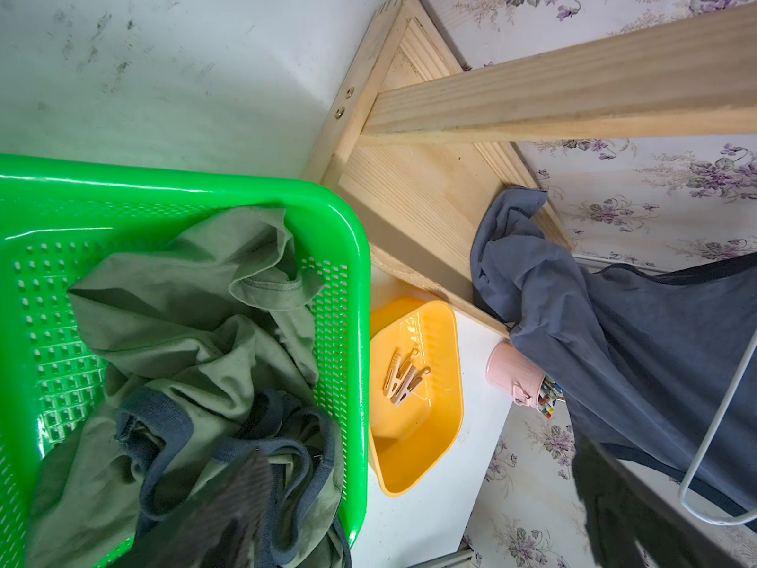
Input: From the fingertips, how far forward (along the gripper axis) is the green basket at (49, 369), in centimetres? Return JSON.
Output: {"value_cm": 11.4}
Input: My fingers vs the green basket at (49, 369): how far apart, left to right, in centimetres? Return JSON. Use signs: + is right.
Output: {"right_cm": -27.0}
